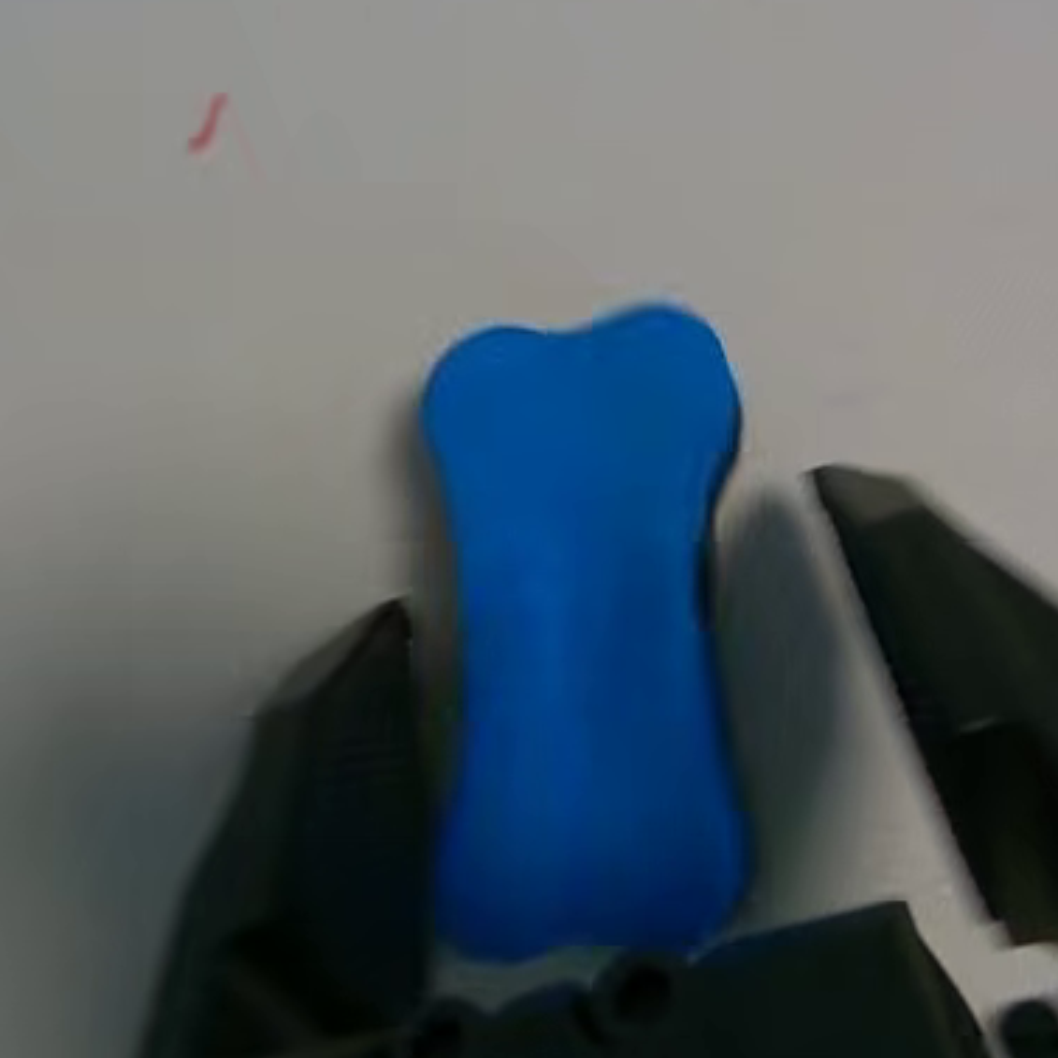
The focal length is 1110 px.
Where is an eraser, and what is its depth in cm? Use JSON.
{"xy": [579, 621], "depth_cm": 12.6}
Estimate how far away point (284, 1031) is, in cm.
8.7
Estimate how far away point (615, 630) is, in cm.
12.6
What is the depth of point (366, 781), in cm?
10.9
